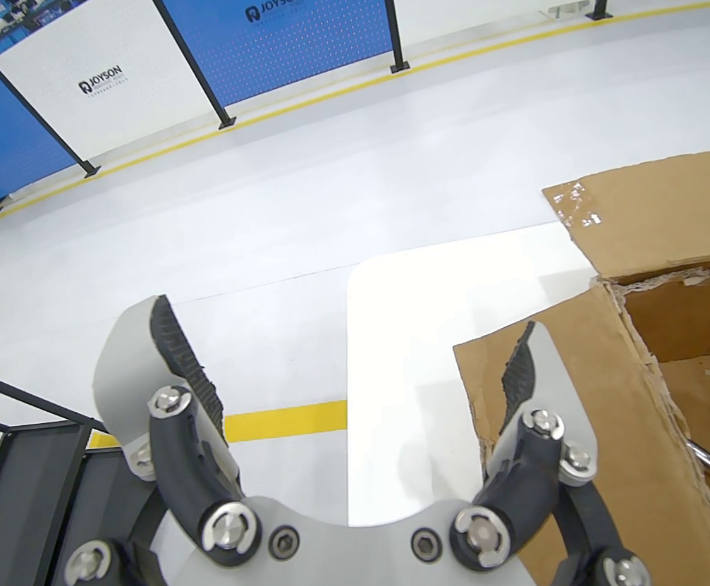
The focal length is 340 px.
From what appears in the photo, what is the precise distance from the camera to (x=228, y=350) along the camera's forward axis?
1372 mm

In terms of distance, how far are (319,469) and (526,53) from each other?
2802 mm

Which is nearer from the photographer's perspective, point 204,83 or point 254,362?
point 254,362

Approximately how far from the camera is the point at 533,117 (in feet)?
5.958

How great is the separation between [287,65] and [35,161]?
2439 mm

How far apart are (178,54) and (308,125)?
1062mm

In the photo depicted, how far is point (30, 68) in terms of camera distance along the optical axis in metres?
2.300

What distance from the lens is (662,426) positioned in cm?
17.6

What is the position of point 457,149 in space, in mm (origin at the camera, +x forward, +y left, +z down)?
(1795, -538, -751)

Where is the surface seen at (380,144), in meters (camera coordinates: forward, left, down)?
(2.004, -0.148, -0.862)

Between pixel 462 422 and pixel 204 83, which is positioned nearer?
pixel 462 422

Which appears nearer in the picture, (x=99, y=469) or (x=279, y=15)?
(x=99, y=469)

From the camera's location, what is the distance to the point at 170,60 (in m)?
2.380

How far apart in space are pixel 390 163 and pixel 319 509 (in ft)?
5.376

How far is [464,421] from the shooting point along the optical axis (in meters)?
0.352

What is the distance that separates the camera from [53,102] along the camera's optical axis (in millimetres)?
2506

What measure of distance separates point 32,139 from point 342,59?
269.2 cm

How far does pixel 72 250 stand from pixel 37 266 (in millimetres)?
296

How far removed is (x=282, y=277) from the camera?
154.5 cm

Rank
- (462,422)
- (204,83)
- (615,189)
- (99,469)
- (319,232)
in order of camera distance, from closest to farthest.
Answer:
(615,189), (462,422), (99,469), (319,232), (204,83)

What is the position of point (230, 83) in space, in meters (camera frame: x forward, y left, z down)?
(2.528, 0.926, -1.564)

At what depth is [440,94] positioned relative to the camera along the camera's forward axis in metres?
2.195

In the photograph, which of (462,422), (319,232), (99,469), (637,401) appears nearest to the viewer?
(637,401)
